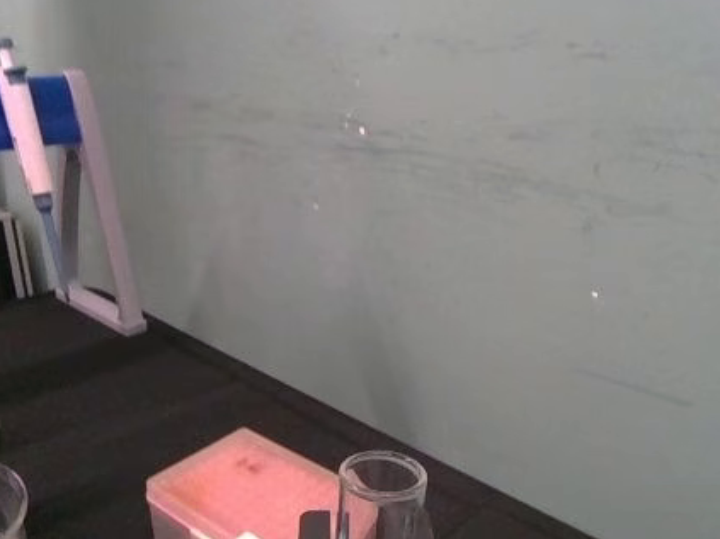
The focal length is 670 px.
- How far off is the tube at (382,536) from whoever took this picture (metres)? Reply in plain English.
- From the lens, the tube at (382,536) is about 0.141 meters away.
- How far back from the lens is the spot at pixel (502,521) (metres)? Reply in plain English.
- As far as I can tell, the spot at pixel (502,521) is 0.450 meters from the camera.
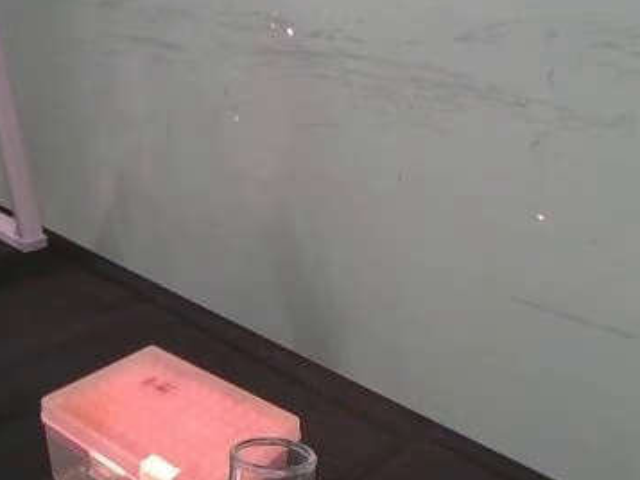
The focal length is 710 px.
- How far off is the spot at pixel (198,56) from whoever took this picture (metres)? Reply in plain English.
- From the lens, the spot at pixel (198,56) is about 0.922 meters away.
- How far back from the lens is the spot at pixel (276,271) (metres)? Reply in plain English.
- As far as I can tell, the spot at pixel (276,271) is 0.930 meters from the camera.
